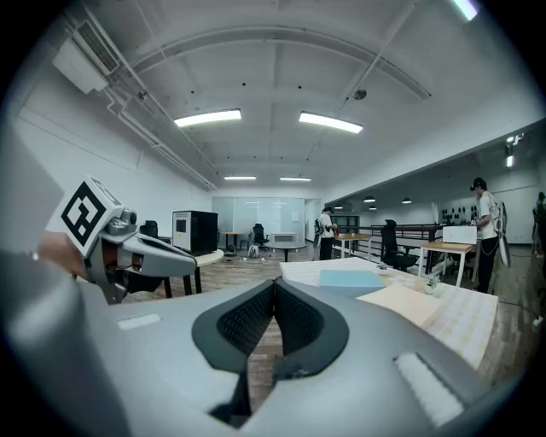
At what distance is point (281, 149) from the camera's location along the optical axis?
4216mm

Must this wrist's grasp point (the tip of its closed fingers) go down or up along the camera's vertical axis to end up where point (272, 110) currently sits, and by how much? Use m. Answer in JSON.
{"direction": "up", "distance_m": 2.467}

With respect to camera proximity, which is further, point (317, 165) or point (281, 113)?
point (317, 165)

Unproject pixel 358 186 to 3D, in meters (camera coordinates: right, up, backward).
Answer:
(2.587, 0.924, -3.554)

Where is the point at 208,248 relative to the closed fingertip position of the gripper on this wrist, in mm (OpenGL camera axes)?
(-751, -317, -1236)

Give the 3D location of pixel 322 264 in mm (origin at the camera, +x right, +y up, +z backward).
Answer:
(401, -414, -1037)

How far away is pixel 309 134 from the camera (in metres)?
3.30

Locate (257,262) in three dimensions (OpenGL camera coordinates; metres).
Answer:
(-0.512, -1.298, -3.473)

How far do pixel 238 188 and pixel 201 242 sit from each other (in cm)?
474.5

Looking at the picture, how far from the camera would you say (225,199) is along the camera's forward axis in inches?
219.27

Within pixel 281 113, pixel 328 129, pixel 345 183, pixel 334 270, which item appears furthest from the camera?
pixel 345 183

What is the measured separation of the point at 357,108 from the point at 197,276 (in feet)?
14.07

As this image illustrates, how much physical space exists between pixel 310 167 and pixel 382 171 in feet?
9.99

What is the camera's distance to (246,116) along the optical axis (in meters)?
2.63

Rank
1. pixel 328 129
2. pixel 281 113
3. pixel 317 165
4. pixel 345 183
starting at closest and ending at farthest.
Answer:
pixel 281 113, pixel 328 129, pixel 345 183, pixel 317 165

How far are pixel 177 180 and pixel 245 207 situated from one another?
9.602 ft

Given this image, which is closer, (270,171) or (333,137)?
(333,137)

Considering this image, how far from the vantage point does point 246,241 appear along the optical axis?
533.9cm

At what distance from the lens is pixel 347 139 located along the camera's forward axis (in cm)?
326.2

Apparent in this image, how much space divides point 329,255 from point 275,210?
3.15 meters

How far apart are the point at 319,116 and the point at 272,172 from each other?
13.801ft

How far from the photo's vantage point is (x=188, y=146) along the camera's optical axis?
3.45 metres

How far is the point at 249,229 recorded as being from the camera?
18.151ft

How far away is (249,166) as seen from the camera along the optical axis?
5.15m

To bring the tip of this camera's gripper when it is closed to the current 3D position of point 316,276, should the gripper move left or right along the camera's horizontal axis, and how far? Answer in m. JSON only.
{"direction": "right", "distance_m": 0.271}

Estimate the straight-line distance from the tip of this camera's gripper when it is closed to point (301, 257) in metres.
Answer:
4.31
